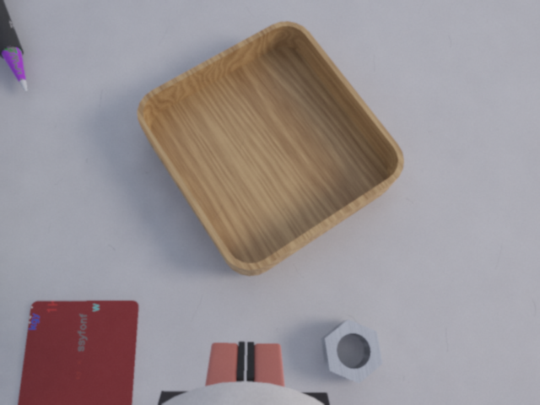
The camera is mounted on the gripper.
Query: For alignment with the tray located at (269, 145), how should the TCP move sideways and vertically in the tool frame? Roughly is fine. Tell me briefly.
Result: 1 centimeter to the right and 6 centimeters up, roughly.
Query: Gripper-frame vertical error to the marker located at (11, 46)? Roughly is fine. Answer in a sentence.
Result: It's 11 centimeters up.
Query: How far is point (349, 2) displaced vertically from the end effector's aim, in the end effector frame? Roughly is fine. Answer in a sentence.
Result: Nudge it 14 centimeters up.
Query: What's the horizontal offset of the marker located at (11, 46) from the tool tip in this view? Roughly is fine. Tell me briefly.
Result: Just about 13 centimeters to the left.
Query: how far is the nut located at (369, 353) away from the gripper tips
Roughly is fine. Tell me briefly.
Result: Roughly 8 centimeters.
Query: Which way is point (151, 180) from the gripper, left or right? Tell me briefly.
Result: My answer: left.
Query: Determine if the card located at (79, 353) is positioned left of the end effector. True or false?
Result: true
